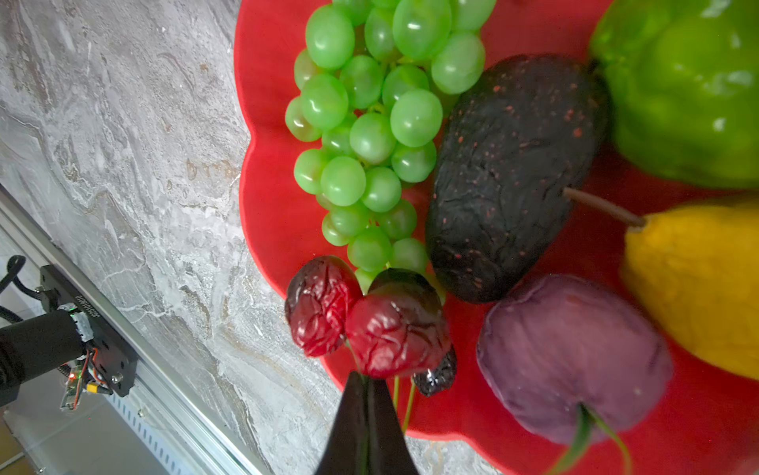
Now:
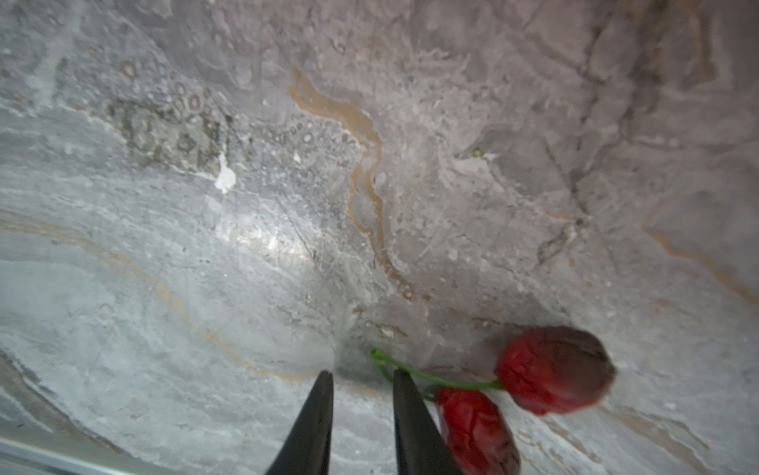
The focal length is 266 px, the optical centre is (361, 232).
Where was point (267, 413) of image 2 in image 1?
out of view
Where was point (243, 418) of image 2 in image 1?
out of view
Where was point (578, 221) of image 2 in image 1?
out of view
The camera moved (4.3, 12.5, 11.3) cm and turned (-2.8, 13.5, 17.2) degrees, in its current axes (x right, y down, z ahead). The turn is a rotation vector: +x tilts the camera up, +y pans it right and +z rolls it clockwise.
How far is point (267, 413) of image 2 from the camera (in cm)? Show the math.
In image 1: out of view, so can't triangulate
Depth ≈ 11.4 cm
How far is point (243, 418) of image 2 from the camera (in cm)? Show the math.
In image 1: out of view, so can't triangulate
Depth ≈ 11.7 cm
